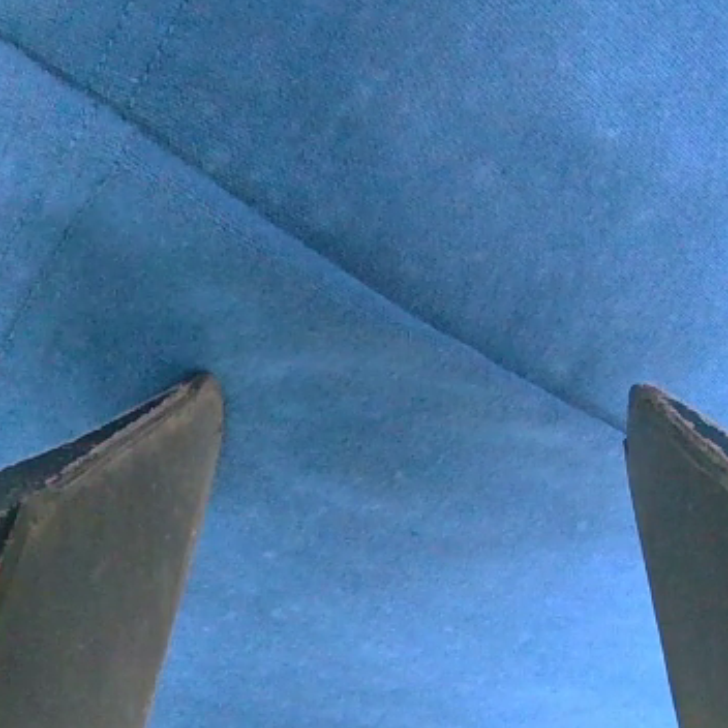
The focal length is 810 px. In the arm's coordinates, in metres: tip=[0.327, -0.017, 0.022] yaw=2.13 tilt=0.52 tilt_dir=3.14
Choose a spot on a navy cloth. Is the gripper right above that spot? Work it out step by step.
Navy cloth: pixel (437, 123)
Going straight down, the gripper lands at: (401, 365)
Gap right in the image ≈ 0.007 m
Gap up in the image ≈ 0.047 m
Image right, in the arm's axes = (cos(yaw), sin(yaw)) = (cos(2.13), sin(2.13)) = (-0.531, 0.848)
Image up, in the arm's axes = (-sin(yaw), cos(yaw)) = (-0.848, -0.531)
Move = gap right × image right + gap up × image up = 0.007 × (-0.531, 0.848) + 0.047 × (-0.848, -0.531) = (-0.044, -0.019) m
New position = tip + move = (0.327, -0.017) + (-0.044, -0.019) = (0.283, -0.036) m
Distance to move = √((-0.044)² + (-0.019)²) = 0.048 m
Lined up (within 0.02 m)? 0.048 ≥ 0.02, so no
